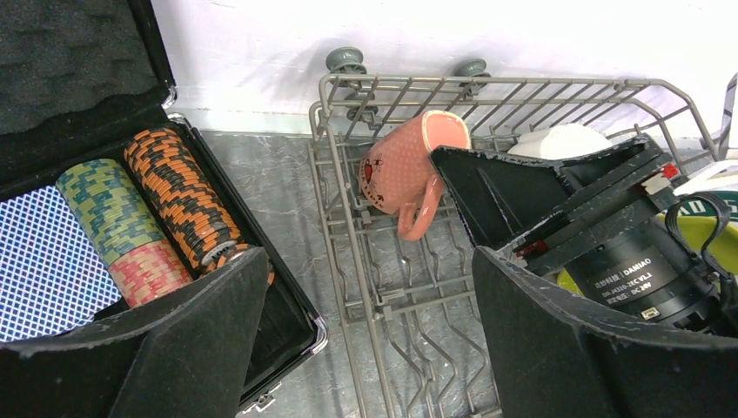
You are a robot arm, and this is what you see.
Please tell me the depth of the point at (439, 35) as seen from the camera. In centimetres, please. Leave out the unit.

30.0

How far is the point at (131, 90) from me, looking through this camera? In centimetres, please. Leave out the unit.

26.0

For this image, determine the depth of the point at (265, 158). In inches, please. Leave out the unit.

13.1

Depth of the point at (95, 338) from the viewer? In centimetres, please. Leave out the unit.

6.6

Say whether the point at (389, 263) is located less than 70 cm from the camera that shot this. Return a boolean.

true

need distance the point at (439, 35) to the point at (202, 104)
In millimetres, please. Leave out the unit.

213

